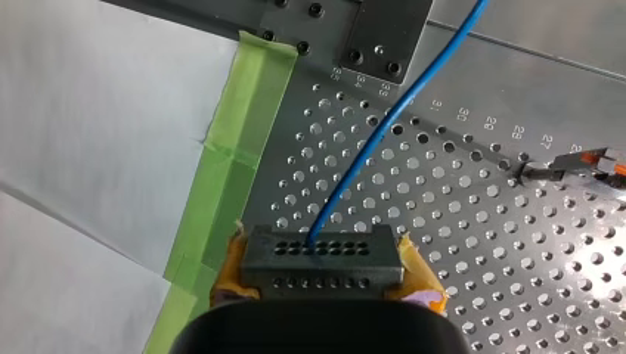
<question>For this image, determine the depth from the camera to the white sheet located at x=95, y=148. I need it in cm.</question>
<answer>about 39.8 centimeters</answer>
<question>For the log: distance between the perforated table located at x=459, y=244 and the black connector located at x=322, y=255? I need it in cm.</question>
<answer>about 23.7 centimeters</answer>
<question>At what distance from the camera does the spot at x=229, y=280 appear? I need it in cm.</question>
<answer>about 11.7 centimeters</answer>
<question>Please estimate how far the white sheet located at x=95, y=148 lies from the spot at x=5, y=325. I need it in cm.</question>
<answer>about 20.8 centimeters</answer>
